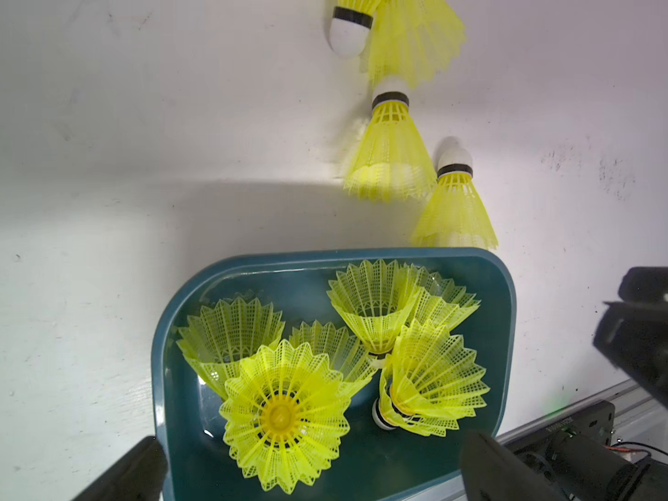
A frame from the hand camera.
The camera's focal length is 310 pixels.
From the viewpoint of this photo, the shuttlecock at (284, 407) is 0.19 m away.
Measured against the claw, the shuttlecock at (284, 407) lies left.
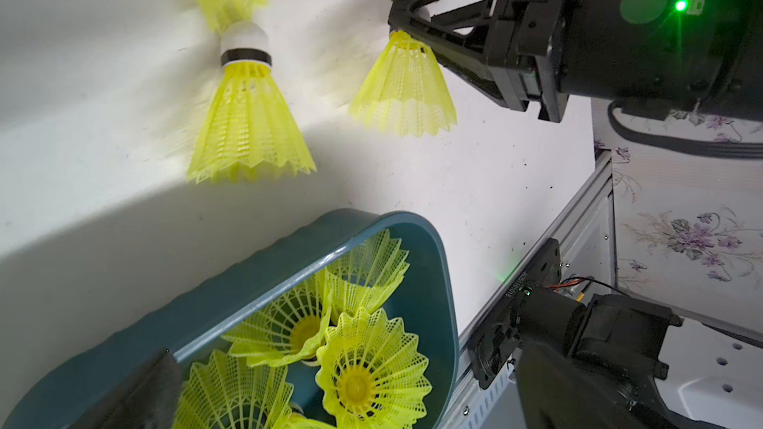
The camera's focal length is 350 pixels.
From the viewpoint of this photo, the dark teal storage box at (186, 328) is 0.15 m away.
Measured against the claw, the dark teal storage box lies left.
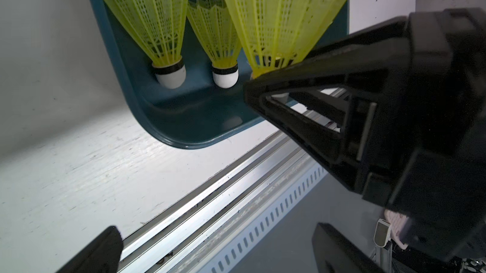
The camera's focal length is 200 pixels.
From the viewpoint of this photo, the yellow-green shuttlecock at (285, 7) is 0.11 m away.
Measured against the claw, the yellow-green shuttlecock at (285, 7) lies right.
